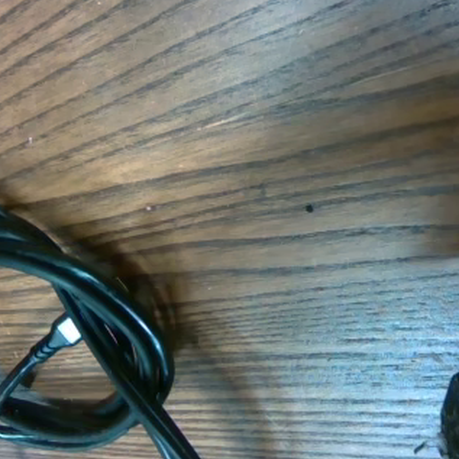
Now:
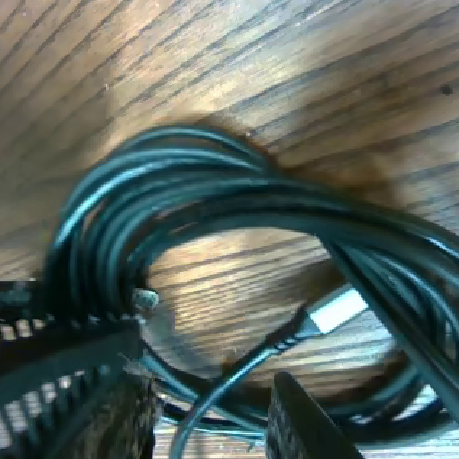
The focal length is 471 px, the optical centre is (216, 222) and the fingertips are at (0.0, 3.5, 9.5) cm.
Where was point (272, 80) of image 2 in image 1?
[174, 169]
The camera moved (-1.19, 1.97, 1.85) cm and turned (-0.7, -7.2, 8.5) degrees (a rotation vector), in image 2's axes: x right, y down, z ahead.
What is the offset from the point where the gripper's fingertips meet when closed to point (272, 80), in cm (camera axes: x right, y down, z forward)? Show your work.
In image 1: (174, 169)
Lens distortion: small
With the camera's turn undone = (174, 169) rotated by (0.7, 7.2, -8.5) degrees = (225, 166)
Parallax in y = 166 - 80 = 86 px
Pixels from centre = 166 - 222 = -56 px
Depth = (focal length × move down - pixels from centre × move ahead) / parallax = (471 × 1.97 - (-56) × 1.85) / 86 = (927.87 - (-103.6)) / 86 = 1031.47 / 86 = 12.0 cm
Right of the camera = (x - centre x) × depth / focal length = (272 - 216) × 12.0 / 471 = 1.4 cm
Down from the camera = (y - centre y) × depth / focal length = (80 - 222) × 12.0 / 471 = -3.6 cm
Offset = (right, down, depth) - fingertips = (1.4, -3.6, 12.0) - (0.0, 3.5, 9.5) = (1.4, -7.1, 2.5) cm
Would the fingertips close on that exact spot? no
